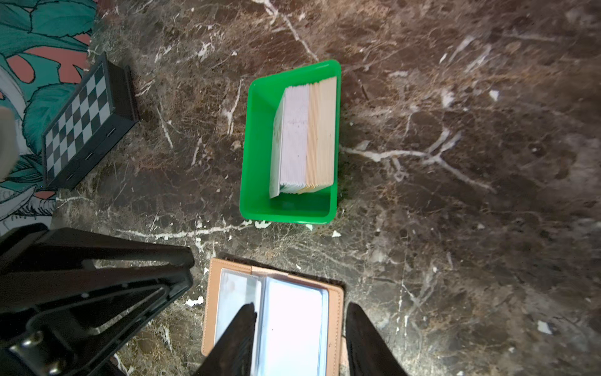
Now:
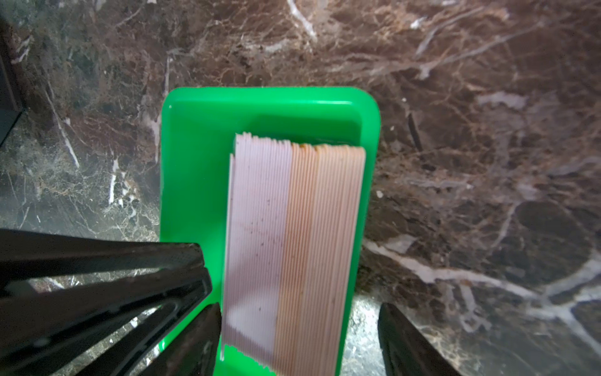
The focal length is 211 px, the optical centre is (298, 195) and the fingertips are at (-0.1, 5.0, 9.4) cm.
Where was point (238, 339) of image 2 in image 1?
[286, 174]
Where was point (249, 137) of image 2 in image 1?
[291, 87]
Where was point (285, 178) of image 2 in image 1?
[307, 96]
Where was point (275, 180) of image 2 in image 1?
[302, 99]
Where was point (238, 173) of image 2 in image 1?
[286, 101]
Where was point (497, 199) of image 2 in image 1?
[403, 114]
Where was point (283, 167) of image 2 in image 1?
[306, 92]
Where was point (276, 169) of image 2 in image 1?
[303, 94]
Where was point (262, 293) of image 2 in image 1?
[299, 147]
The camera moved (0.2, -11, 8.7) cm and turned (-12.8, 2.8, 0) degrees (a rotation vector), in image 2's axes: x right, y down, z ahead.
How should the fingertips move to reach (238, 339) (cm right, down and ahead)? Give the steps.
Same point in image 1: (286, 174)
Lens distortion: small
Corrected for the turn = (286, 174) rotated by (12.8, -2.8, 0) degrees = (275, 124)
Shift in y = 124 - 339 = -215 px
Pixels from centre = 124 - 195 = -71 px
Depth = (focal length × move down - pixels from centre × move ahead) / shift = (211 × (-11) - (-71) × 8.7) / (-215) = (-2321 - (-617.7)) / (-215) = -1703.3 / (-215) = 7.9 cm
Right of the camera ≈ -2.3 cm
Down from the camera ≈ 5.1 cm
From the fingertips = (right, down, depth) - fingertips = (-2.3, 5.1, 7.9) - (-0.1, 5.0, 9.4) = (-2.2, 0.1, -1.5) cm
If I closed now, would that point be between the fingertips? maybe
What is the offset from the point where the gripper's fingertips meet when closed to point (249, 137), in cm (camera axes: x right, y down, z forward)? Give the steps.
Same point in image 1: (291, 87)
Lens distortion: small, but non-square pixels can throw off triangulation
Estimated depth ≈ 7.9 cm
Right of the camera ≈ -1.9 cm
Down from the camera ≈ -2.0 cm
From the fingertips = (right, down, depth) - fingertips = (-1.9, -2.0, 7.9) - (-0.1, 5.0, 9.4) = (-1.8, -7.0, -1.5) cm
If I closed now, would that point be between the fingertips? no
